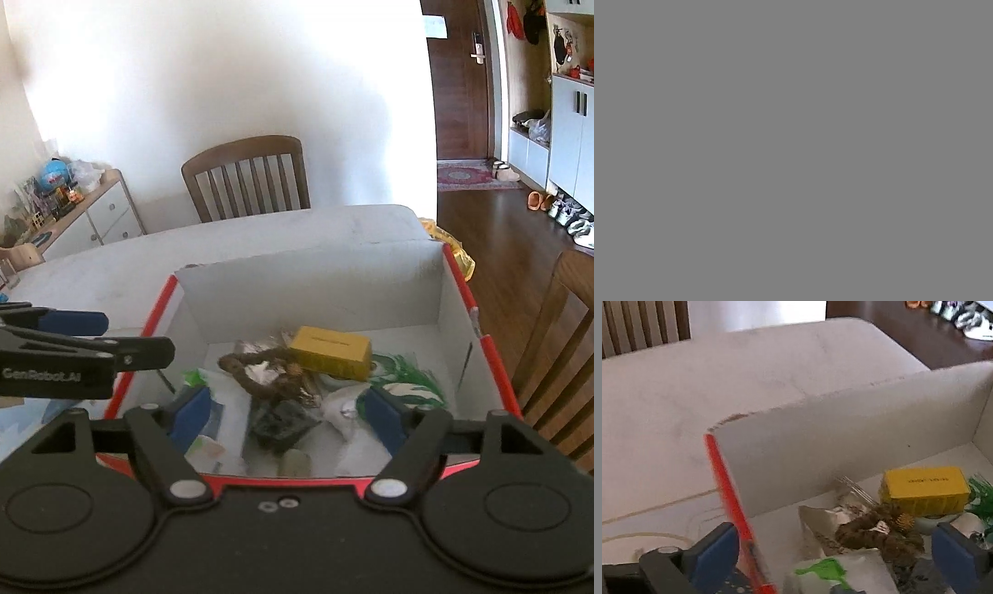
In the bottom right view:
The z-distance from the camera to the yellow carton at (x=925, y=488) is 306mm.
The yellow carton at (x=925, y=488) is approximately 43mm in width.
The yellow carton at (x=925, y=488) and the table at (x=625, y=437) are 326mm apart.
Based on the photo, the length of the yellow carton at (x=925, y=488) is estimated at 76mm.
